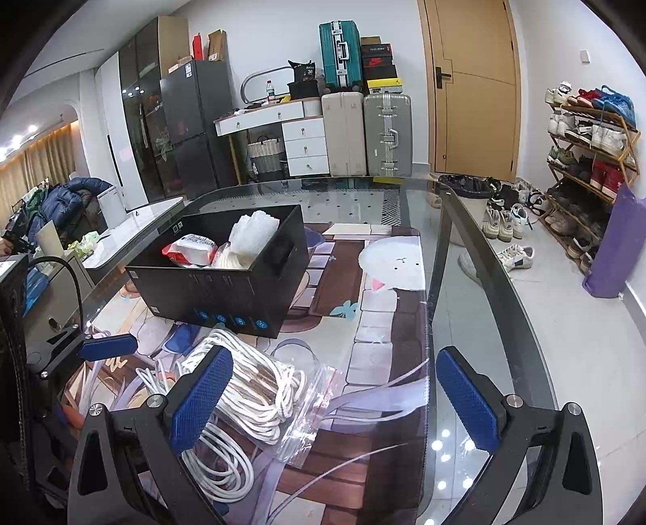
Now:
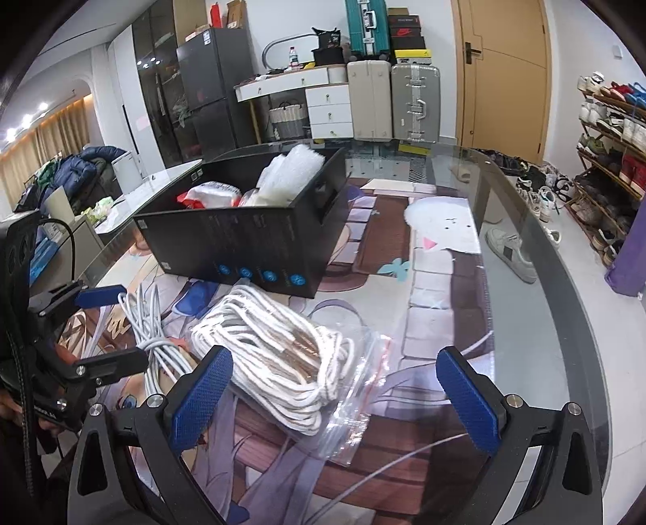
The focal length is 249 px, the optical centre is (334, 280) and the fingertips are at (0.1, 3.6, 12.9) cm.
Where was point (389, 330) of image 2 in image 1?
[336, 362]
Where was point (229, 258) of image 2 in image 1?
[207, 307]
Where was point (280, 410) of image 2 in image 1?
[248, 425]
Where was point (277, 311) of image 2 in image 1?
[245, 351]
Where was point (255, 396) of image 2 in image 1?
[230, 415]
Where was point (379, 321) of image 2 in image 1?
[328, 355]
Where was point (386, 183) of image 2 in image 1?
[346, 228]
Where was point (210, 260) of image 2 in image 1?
[191, 307]
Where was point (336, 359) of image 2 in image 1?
[290, 386]
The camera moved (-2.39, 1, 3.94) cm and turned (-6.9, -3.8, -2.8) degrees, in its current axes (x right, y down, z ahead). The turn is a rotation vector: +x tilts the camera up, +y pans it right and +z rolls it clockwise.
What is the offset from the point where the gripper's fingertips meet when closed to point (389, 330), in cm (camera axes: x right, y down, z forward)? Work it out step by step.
Match in image 1: (336, 362)
Lens distortion: small
Corrected for the turn = (336, 362) rotated by (6.9, 3.8, 2.8) degrees = (349, 330)
Parallax in x = 349 - 389 = -40 px
Pixels from centre = 349 - 334 = 15 px
Depth = (focal length * move right - pixels from centre * move ahead) / parallax = (249 * (-2.39) - 15 * 3.94) / (-40) = (-595.11 - 59.1) / (-40) = -654.21 / (-40) = 16.4 cm
Right of the camera = (x - centre x) * depth / focal length = (389 - 334) * 16.4 / 249 = 3.6 cm
Down from the camera = (y - centre y) * depth / focal length = (330 - 280) * 16.4 / 249 = 3.3 cm
Offset = (right, down, depth) - fingertips = (3.6, 3.3, 16.4) - (0.1, 3.6, 12.9) = (3.5, -0.3, 3.5) cm
Would closing now pinch that exact spot? no
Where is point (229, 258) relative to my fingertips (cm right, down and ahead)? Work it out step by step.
Match in image 1: (207, 307)
Lens distortion: too large to triangulate
Depth: about 17.3 cm
Right of the camera: about -7.8 cm
Down from the camera: about -1.6 cm
Offset = (right, down, depth) - fingertips = (-7.8, -1.6, 17.3) - (0.1, 3.6, 12.9) = (-7.9, -5.2, 4.4) cm
Would closing now pinch that exact spot? no
